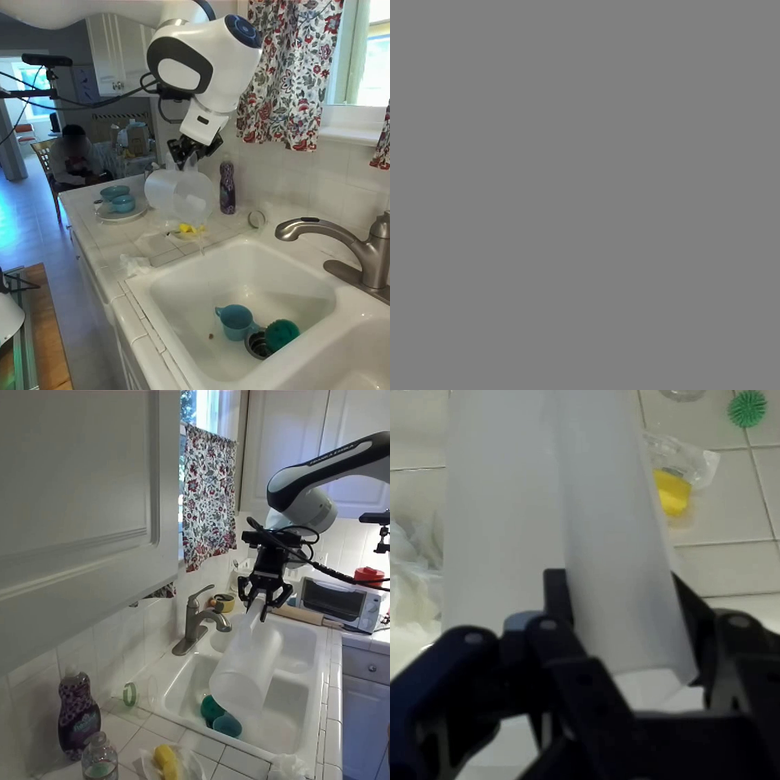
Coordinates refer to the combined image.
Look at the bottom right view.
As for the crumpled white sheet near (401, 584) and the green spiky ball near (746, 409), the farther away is the green spiky ball.
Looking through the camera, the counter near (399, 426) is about 22 inches away.
